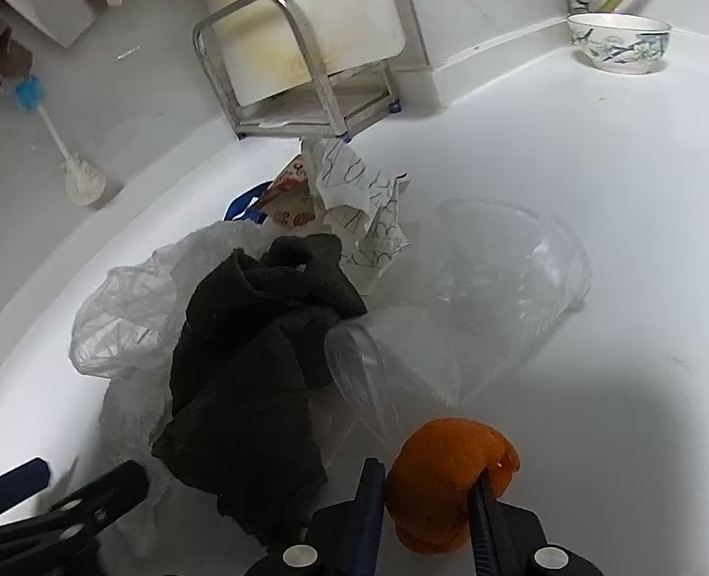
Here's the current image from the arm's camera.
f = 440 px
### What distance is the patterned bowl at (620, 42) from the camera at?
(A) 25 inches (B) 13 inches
(B) 13 inches

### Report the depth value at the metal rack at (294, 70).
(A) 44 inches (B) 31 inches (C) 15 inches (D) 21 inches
(C) 15 inches

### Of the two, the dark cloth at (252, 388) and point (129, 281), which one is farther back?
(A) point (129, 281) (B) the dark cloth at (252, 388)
(A) point (129, 281)

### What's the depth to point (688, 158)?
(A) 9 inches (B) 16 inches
(A) 9 inches

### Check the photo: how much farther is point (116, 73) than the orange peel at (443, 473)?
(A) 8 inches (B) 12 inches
(B) 12 inches

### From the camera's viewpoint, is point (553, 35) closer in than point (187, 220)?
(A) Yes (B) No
(B) No

